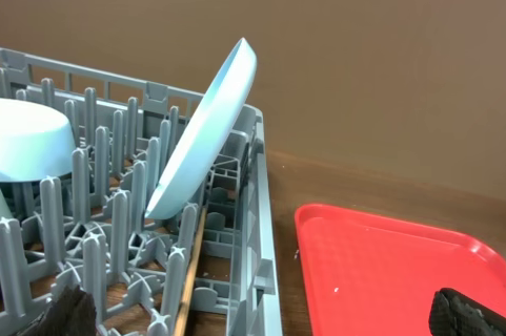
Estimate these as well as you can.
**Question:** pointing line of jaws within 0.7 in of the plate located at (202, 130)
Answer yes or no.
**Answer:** no

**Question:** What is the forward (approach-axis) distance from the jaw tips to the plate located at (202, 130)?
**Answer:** 156 mm

